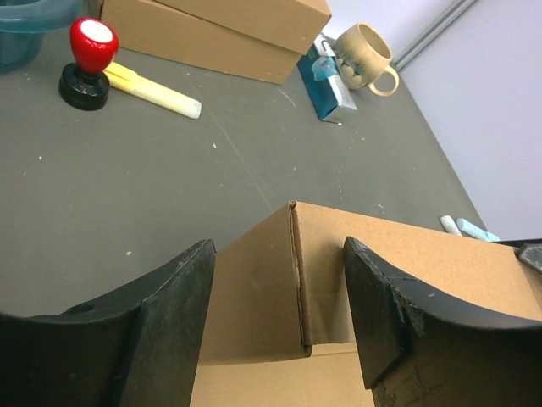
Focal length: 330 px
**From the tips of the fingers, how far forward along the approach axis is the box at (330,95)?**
About 38.0cm, forward only.

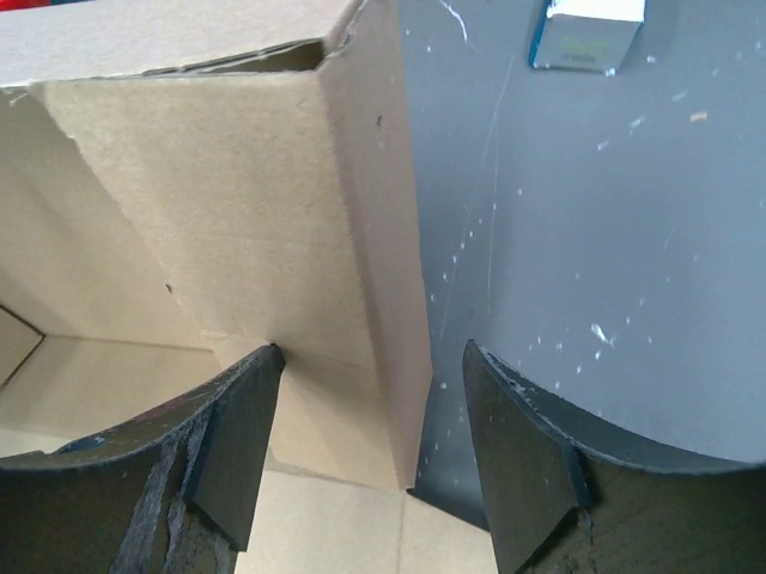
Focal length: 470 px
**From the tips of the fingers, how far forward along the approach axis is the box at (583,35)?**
About 18.2cm, forward only.

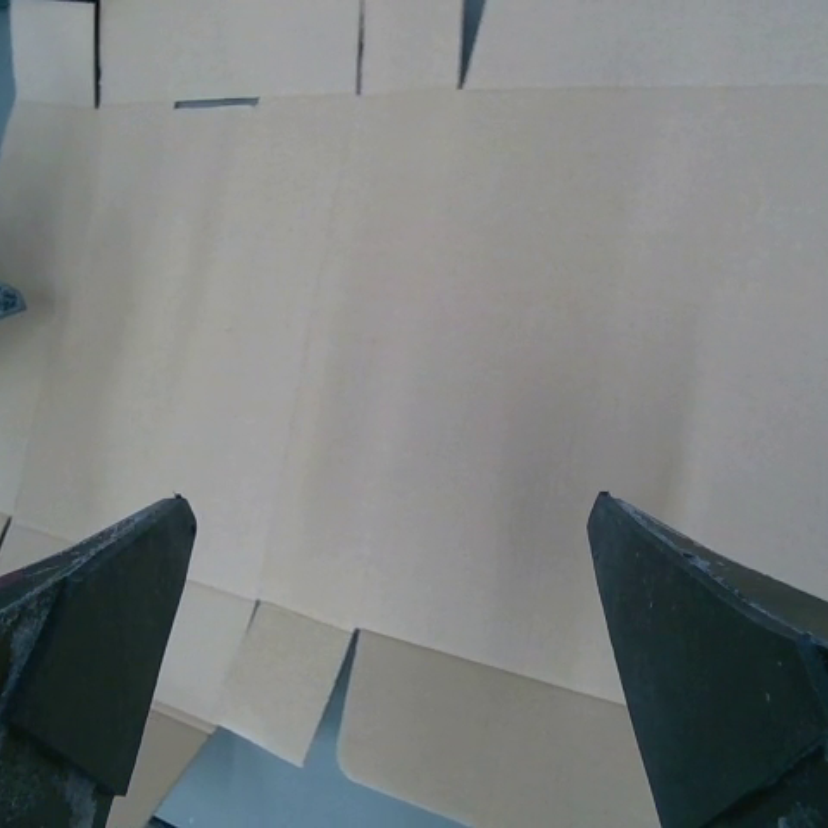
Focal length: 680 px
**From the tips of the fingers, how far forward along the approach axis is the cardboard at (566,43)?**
About 24.2cm, forward only.

